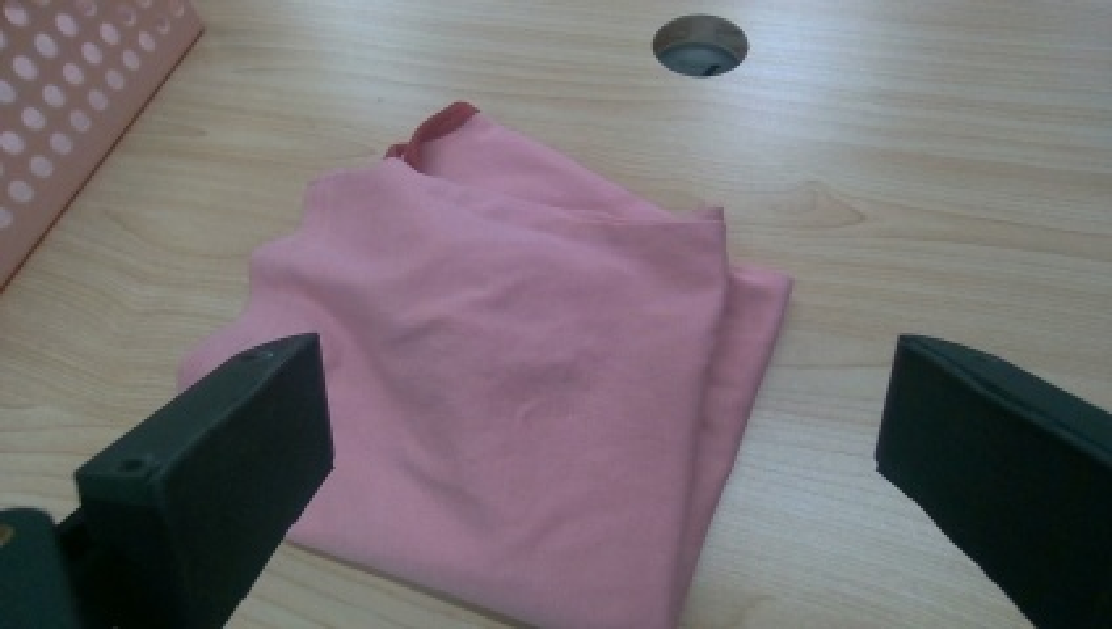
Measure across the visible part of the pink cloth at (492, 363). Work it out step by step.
Actual span ~ 19.8 cm
Opposite edges: (253, 278), (735, 449)
Apparent span = sqrt((735 - 253)**2 + (449 - 278)**2) = 511 px
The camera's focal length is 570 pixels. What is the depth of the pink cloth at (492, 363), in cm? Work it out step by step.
Depth = focal length * actual span / apparent span = 570 * 19.8 / 511 = 22.1 cm
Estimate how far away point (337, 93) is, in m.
0.307
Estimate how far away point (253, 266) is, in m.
0.232
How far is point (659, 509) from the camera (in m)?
0.175
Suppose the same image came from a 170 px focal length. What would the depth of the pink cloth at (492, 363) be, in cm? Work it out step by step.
Depth = focal length * actual span / apparent span = 170 * 19.8 / 511 = 6.6 cm
